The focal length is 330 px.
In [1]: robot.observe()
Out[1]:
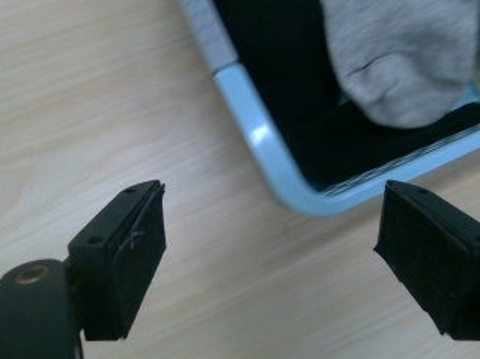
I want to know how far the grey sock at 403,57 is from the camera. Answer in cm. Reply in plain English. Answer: That's 19.7cm.
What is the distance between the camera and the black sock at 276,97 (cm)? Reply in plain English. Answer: The depth is 19.8cm.
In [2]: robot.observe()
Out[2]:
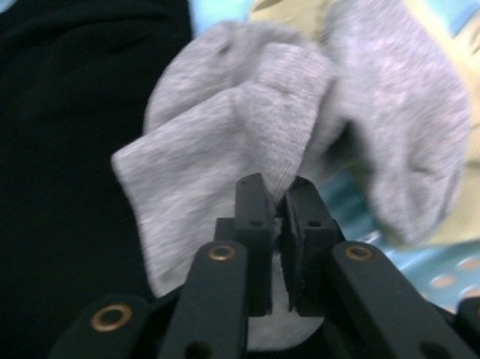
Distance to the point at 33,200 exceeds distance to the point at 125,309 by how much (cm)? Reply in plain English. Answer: 6.3cm.
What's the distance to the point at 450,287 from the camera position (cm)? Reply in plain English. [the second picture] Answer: 13.0cm from the camera.
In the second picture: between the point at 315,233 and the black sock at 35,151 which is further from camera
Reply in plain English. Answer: The black sock at 35,151.
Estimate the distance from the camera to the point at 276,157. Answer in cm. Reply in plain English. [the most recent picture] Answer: It's about 9.8cm away.
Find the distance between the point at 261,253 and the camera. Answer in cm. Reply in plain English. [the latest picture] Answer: Depth: 7.8cm.
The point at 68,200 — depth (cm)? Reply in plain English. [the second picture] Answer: The point at 68,200 sits about 12.4cm away.
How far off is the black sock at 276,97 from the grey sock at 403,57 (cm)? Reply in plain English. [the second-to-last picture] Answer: 8.1cm or so.
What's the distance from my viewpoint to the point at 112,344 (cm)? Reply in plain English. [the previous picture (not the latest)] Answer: The camera is 18.0cm from the point at 112,344.
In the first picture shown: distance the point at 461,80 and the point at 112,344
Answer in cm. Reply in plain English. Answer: About 25.5cm.
